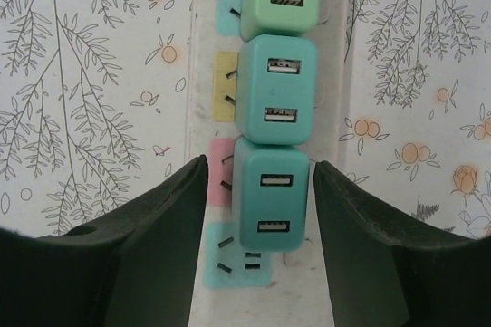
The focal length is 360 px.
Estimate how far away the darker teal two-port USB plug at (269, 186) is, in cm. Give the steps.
Actual size ≈ 4.1 cm
Edges: (264, 252), (273, 146)
Apparent size = √((273 - 264)² + (252 - 146)²) = 106 px
Depth = focal length × actual size / apparent size = 360 × 4.1 / 106 = 13.9 cm
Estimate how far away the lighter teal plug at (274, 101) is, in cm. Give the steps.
Actual size ≈ 4.0 cm
Edges: (271, 144), (279, 35)
Apparent size = √((279 - 271)² + (144 - 35)²) = 109 px
Depth = focal length × actual size / apparent size = 360 × 4.0 / 109 = 13.2 cm
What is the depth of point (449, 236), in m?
0.077
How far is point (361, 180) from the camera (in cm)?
22.0
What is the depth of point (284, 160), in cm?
13.3
